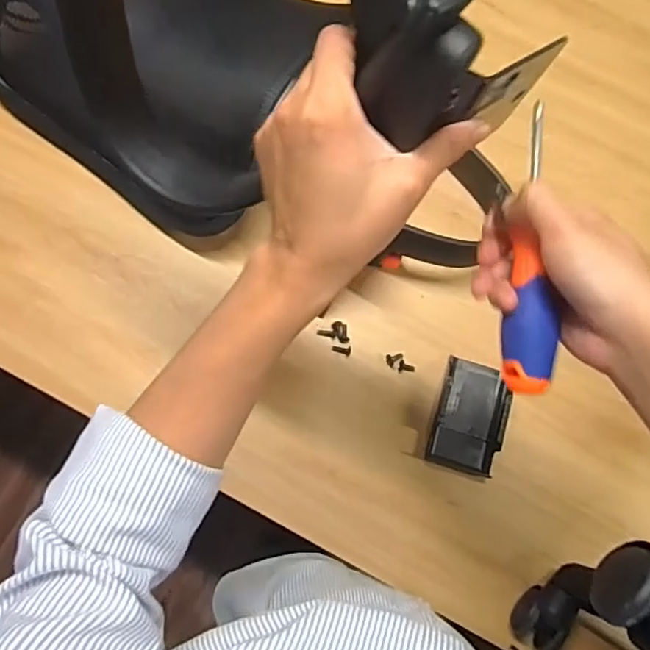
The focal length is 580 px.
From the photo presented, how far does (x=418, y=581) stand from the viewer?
2.147 ft

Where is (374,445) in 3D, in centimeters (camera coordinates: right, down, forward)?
(5.9, 14.5, 68.9)

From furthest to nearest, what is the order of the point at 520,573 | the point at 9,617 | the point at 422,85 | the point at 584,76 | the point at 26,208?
the point at 584,76
the point at 26,208
the point at 520,573
the point at 9,617
the point at 422,85

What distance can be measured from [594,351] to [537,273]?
5.5 centimetres

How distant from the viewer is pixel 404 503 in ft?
2.214

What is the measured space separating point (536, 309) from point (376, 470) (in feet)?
1.288

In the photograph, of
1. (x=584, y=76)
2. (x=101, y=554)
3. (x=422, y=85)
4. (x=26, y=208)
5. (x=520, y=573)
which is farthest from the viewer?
(x=584, y=76)

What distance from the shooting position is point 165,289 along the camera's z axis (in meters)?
0.698

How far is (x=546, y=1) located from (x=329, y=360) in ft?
2.088

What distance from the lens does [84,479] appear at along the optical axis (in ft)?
1.117

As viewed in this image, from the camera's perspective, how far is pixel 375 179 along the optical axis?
0.284m

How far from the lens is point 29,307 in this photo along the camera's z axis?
693 millimetres

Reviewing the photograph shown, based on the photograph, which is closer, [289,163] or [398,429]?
[289,163]

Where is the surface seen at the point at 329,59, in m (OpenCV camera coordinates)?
(0.002, -0.124, 0.270)

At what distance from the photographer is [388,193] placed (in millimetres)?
284

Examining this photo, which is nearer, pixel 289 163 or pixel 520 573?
pixel 289 163

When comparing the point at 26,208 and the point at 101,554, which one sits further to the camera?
the point at 26,208

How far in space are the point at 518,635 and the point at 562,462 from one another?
0.198 meters

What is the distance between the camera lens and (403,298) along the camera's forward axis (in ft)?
2.352

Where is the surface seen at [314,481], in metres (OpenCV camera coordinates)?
(-0.012, 0.183, 0.673)

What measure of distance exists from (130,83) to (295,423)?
1.362ft

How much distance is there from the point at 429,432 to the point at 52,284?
491 millimetres

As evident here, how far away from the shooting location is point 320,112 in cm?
26.8
